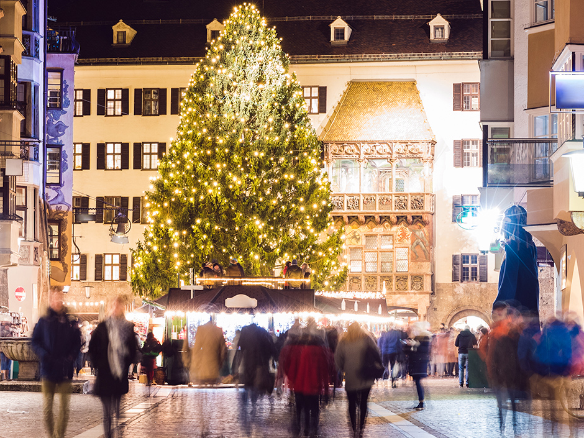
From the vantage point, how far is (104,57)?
6700 cm

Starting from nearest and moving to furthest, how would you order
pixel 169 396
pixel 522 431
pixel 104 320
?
pixel 104 320, pixel 522 431, pixel 169 396

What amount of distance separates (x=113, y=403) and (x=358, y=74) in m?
52.6

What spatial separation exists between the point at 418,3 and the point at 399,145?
441 inches

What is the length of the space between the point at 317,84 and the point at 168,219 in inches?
844

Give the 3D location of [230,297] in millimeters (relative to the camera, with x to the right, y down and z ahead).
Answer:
(-1584, 2022, 31574)

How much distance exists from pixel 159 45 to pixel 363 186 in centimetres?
1445

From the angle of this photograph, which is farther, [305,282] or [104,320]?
[305,282]

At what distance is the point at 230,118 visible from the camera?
47.4 m

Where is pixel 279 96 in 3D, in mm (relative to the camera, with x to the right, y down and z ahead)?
(-472, -4762, 47959)

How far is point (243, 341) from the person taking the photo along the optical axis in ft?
58.4

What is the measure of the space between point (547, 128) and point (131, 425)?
15.8 m

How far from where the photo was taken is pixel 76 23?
229 ft

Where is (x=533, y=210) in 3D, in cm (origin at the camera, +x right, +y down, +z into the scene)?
(583, -21, 2991)

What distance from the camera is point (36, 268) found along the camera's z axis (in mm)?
48329

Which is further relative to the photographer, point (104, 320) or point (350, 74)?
point (350, 74)

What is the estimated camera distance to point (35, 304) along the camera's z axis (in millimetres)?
49328

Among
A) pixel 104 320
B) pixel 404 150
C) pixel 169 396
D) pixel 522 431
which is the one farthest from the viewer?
pixel 404 150

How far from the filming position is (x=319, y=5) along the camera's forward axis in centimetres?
7064

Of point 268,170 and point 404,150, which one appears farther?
point 404,150

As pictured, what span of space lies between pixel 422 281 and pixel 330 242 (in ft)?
52.0

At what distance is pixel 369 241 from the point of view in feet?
206

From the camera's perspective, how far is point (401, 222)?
205ft
